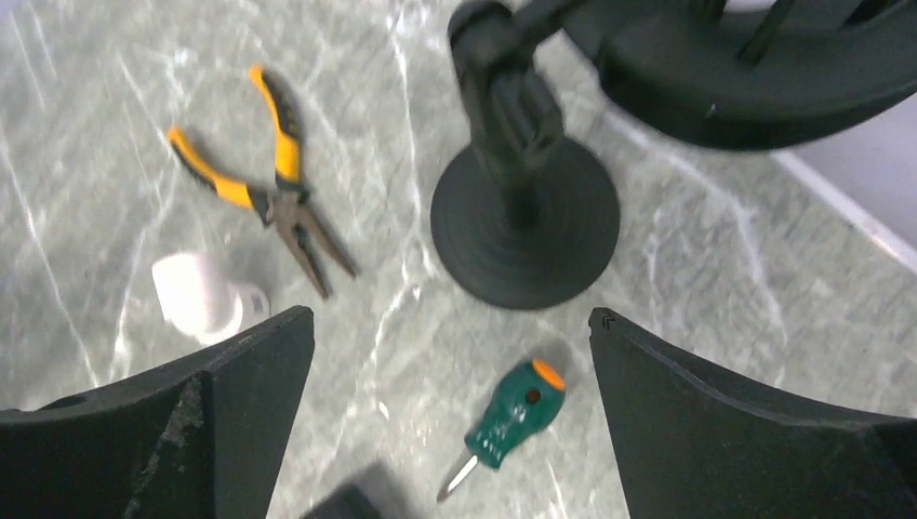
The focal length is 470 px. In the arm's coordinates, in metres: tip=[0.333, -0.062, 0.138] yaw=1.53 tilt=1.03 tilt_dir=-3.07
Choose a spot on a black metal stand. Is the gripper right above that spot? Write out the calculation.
Black metal stand: pixel (527, 210)
Going straight down, the gripper lands at: (498, 321)
Offset right in the image ≈ 0.020 m
Offset up in the image ≈ 0.058 m
Image right, in the arm's axes = (cos(yaw), sin(yaw)) = (cos(1.53), sin(1.53)) = (0.041, 0.999)
Image up, in the arm's axes = (-sin(yaw), cos(yaw)) = (-0.999, 0.041)
Move = offset right × image right + offset up × image up = 0.020 × (0.041, 0.999) + 0.058 × (-0.999, 0.041) = (-0.057, 0.022) m
New position = tip + move = (0.333, -0.062) + (-0.057, 0.022) = (0.276, -0.040) m
Distance to move = √((-0.057)² + 0.022²) = 0.061 m
Lined up (within 0.02 m)? 0.061 ≥ 0.02, so no
